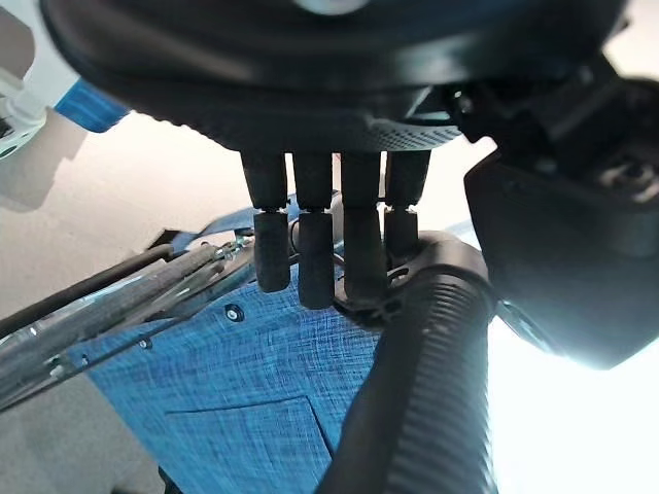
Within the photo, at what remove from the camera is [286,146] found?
9.0 centimetres

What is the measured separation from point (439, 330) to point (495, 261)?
0.073ft

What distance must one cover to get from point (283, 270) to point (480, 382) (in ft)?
0.33

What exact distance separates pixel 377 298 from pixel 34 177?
2.607 ft

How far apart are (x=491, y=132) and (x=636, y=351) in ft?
0.18

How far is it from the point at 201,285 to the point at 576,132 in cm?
25.8

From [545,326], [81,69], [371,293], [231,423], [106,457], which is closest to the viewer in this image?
[81,69]

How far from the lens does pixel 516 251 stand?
71mm

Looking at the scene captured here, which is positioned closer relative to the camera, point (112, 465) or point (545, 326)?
point (545, 326)

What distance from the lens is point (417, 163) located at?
12.1 cm

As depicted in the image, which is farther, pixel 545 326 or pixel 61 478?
pixel 61 478

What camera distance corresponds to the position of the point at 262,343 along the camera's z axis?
0.24 metres

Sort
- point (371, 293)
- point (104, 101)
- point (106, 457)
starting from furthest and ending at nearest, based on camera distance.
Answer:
point (106, 457) > point (104, 101) > point (371, 293)

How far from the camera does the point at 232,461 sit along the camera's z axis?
0.31 metres

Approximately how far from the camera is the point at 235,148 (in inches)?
3.58

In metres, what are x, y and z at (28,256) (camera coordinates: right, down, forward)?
(-0.557, -0.002, 0.554)

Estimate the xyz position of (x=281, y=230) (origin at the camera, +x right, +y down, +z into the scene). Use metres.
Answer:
(-0.030, -0.013, 0.150)

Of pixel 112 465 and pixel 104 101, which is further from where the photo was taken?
pixel 112 465

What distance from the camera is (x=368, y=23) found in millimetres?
48

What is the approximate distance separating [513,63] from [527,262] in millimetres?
40

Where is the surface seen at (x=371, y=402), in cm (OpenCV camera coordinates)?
(0.6, 2.9, 6.2)

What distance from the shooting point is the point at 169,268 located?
26.2 centimetres

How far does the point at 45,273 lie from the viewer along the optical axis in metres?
0.57
